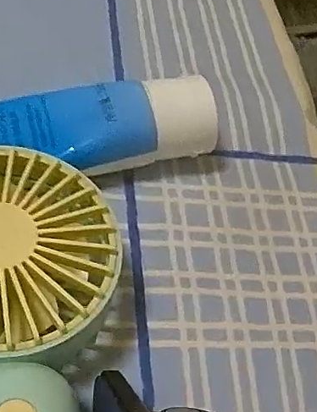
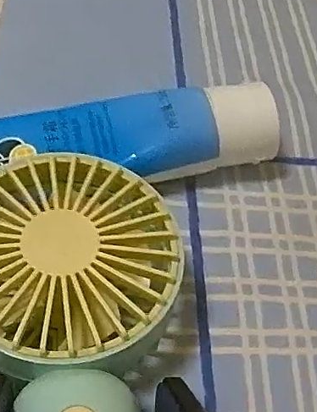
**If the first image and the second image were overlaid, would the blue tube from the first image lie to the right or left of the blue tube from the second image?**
left

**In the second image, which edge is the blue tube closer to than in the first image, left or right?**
right

